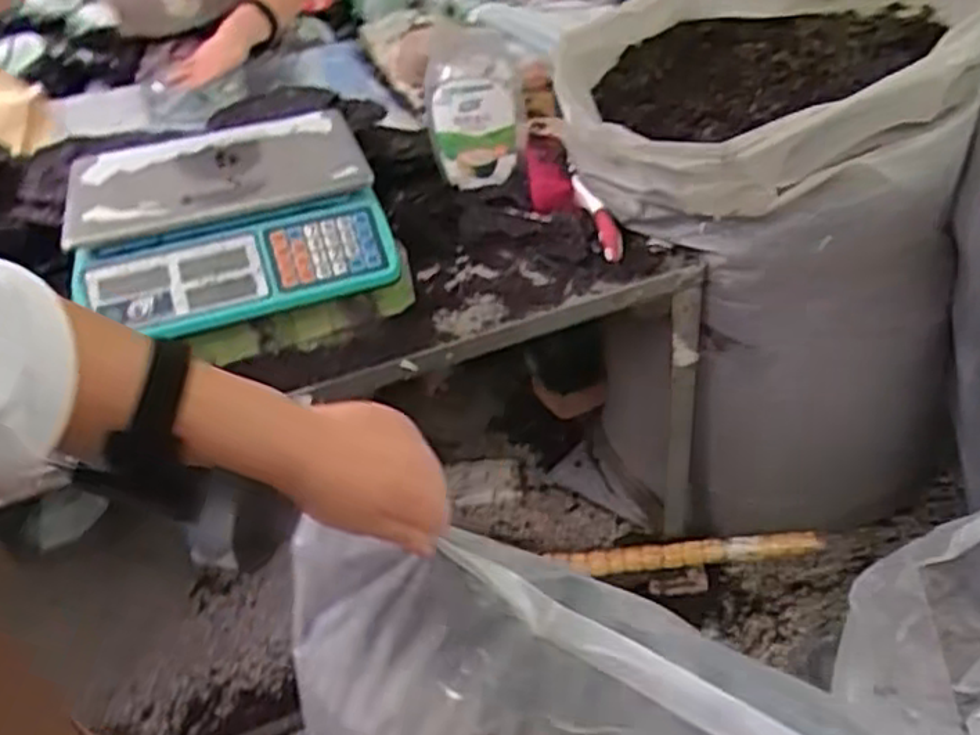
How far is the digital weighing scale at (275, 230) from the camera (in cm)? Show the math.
Edge pixels: (71, 281), (386, 215)
True size ≈ 38.2 cm
Apparent size = sqrt((386 - 71)^2 + (281 - 215)^2) = 322 px
Focal length ≈ 890 px
Distance = focal length * true size / apparent size = 890 * 38.2 / 322 = 105.6 cm
